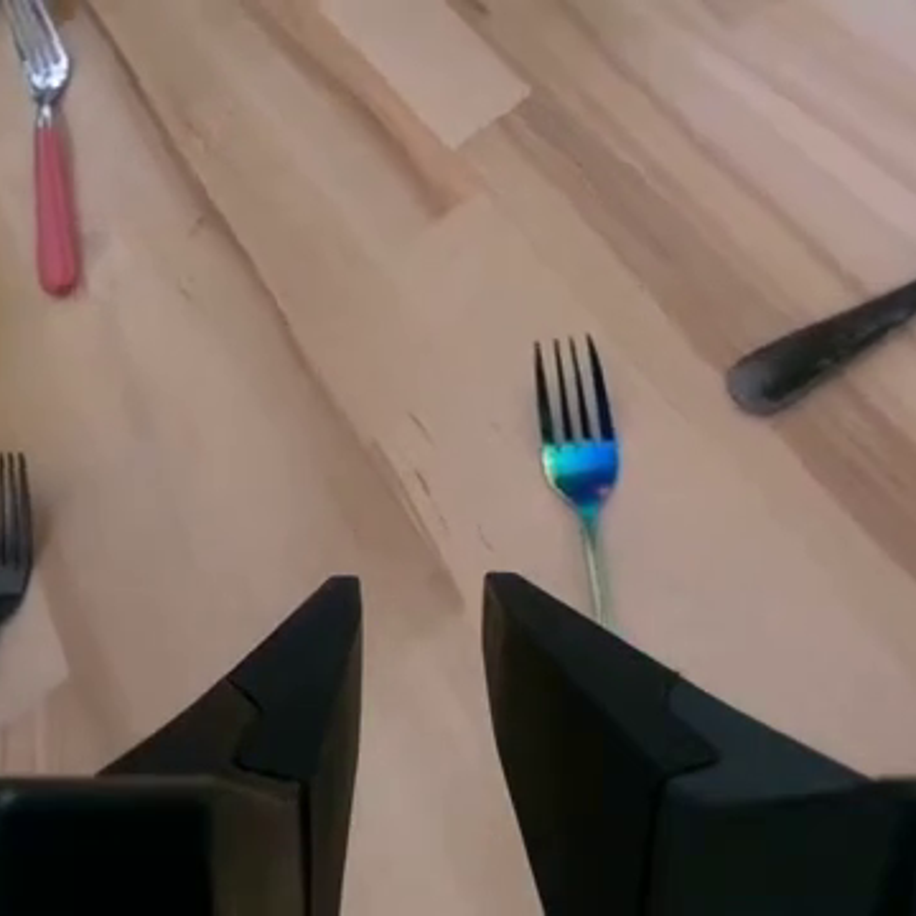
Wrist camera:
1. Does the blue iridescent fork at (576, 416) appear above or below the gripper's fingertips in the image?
above
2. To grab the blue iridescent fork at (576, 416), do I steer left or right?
right
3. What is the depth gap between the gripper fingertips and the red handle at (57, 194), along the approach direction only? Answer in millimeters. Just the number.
324
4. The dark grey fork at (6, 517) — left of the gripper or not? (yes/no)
yes
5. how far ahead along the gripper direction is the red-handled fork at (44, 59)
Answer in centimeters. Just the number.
39.8
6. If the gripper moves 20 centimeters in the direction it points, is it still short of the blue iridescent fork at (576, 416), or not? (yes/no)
no
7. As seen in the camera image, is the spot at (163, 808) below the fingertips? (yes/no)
yes
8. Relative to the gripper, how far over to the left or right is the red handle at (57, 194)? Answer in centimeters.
left by 15.5
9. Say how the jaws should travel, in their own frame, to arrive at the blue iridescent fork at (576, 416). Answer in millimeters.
right by 64 / down by 27 / forward by 171
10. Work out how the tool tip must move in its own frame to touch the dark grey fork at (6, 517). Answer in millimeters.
left by 152 / down by 83 / forward by 210
